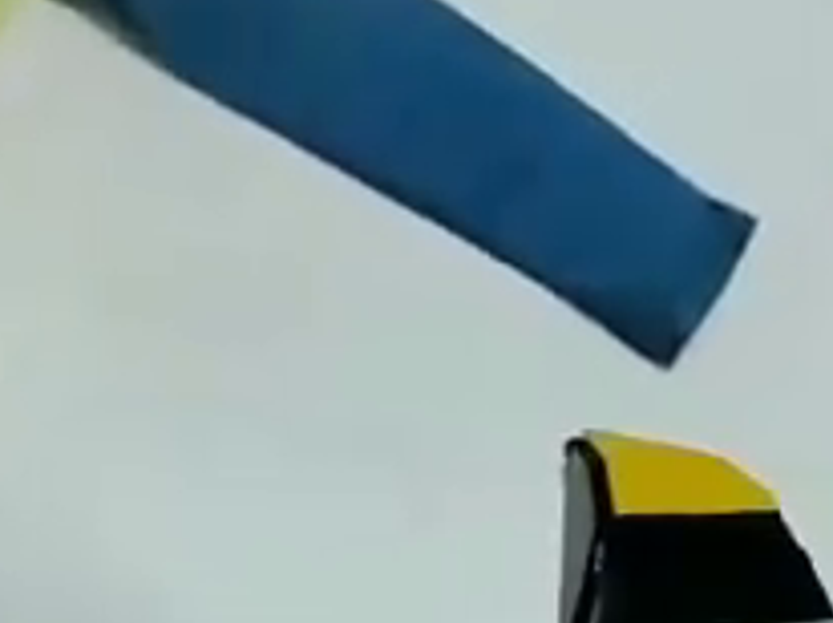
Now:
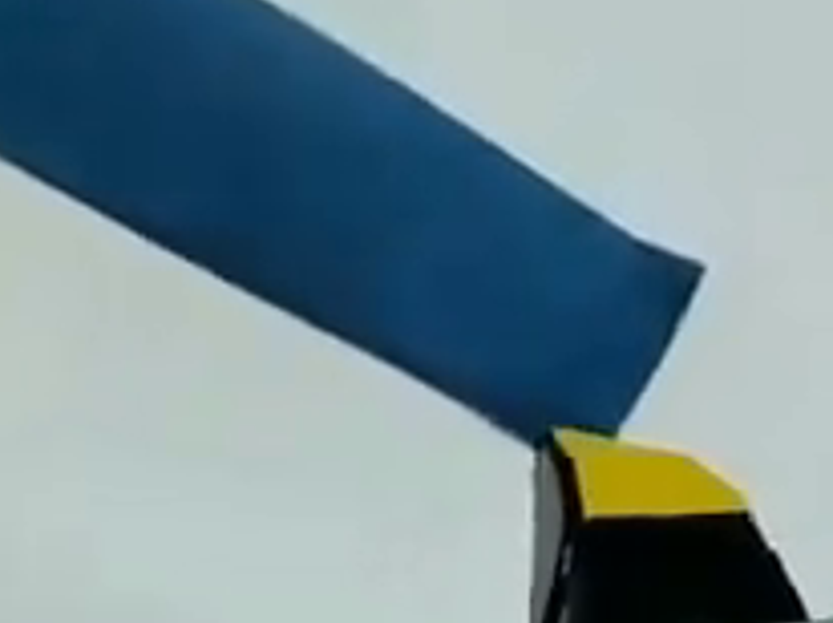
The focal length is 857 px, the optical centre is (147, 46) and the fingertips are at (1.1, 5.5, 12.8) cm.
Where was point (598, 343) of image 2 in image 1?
[673, 271]
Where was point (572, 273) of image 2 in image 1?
[652, 214]
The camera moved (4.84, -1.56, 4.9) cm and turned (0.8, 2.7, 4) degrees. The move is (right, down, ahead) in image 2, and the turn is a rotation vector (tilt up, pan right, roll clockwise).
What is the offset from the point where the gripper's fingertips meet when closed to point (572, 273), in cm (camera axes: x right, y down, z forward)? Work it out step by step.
In image 1: (652, 214)
Lens distortion: noticeable, but triangulation still works here
Corrected for the turn = (652, 214) rotated by (-0.8, -2.7, -4) degrees = (611, 188)
Parallax in y = 188 - 273 = -85 px
Pixels from centre = 188 - 46 = 142 px
Depth = (focal length · move down - pixels from centre · move ahead) / parallax = (857 · (-1.56) - 142 · 4.9) / (-85) = (-1336.92 - 695.8) / (-85) = -2032.72 / (-85) = 23.9 cm
Right of the camera ≈ 13.3 cm
Down from the camera ≈ 7.1 cm
Offset = (right, down, depth) - fingertips = (13.3, 7.1, 23.9) - (1.1, 5.5, 12.8) = (12.2, 1.6, 11.1) cm
Would closing now pinch that exact spot? no
